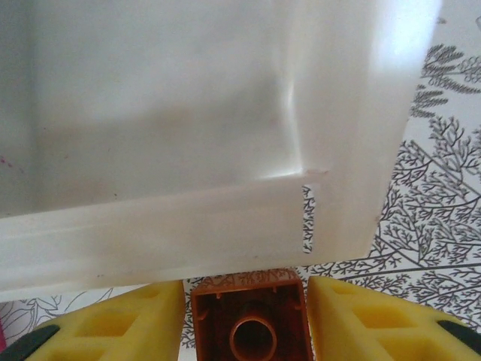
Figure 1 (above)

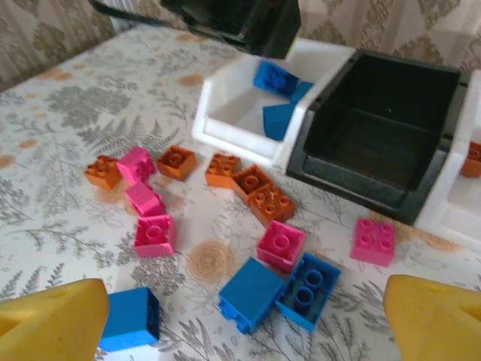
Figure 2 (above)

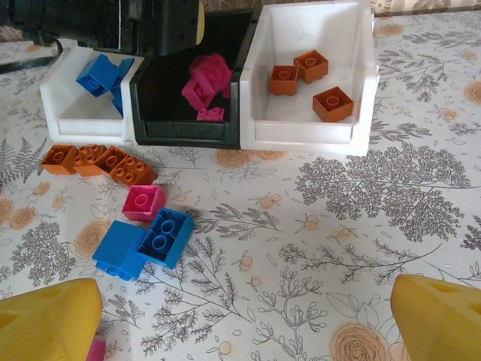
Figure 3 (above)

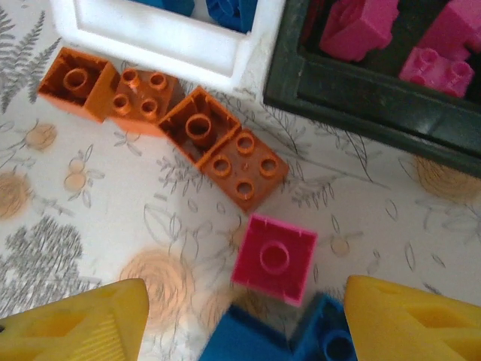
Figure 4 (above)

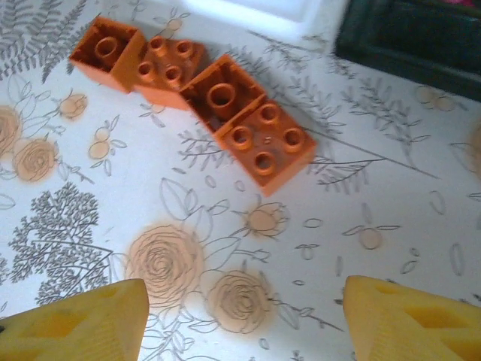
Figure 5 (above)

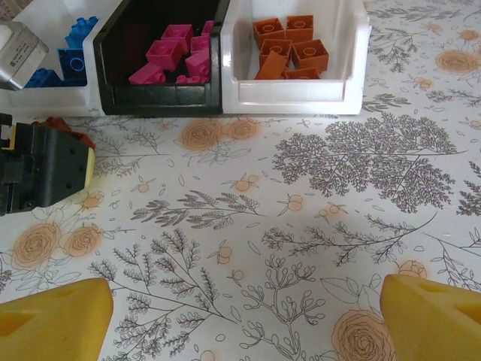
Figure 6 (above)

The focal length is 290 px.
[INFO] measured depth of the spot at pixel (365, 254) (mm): 207
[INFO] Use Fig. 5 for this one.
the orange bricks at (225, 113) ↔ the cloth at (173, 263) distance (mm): 77
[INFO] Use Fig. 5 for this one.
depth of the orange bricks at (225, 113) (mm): 139
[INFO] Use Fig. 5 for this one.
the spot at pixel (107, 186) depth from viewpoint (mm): 162
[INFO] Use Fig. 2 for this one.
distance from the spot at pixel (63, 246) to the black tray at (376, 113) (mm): 389
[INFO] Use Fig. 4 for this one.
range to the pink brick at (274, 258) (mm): 131
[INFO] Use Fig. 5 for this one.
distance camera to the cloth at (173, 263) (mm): 143
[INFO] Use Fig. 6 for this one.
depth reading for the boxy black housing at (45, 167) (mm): 210
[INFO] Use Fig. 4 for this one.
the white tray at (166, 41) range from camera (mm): 145
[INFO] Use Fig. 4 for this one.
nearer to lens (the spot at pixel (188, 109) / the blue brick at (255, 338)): blue brick at (255, 338)
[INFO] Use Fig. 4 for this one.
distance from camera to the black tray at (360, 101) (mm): 129
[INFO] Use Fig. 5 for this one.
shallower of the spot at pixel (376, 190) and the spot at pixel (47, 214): spot at pixel (376, 190)
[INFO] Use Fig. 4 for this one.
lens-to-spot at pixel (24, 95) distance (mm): 186
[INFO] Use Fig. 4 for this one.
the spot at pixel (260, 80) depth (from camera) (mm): 136
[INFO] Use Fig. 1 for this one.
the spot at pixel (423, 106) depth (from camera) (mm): 107
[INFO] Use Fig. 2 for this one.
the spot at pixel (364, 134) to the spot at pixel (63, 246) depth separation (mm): 72
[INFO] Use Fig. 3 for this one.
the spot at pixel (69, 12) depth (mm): 198
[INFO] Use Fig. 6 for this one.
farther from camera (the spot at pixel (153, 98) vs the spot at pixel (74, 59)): spot at pixel (74, 59)
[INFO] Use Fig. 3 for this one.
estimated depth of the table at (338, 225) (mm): 262
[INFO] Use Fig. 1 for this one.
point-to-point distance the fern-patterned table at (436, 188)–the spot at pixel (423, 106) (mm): 30
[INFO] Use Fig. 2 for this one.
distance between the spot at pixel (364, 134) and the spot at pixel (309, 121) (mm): 118
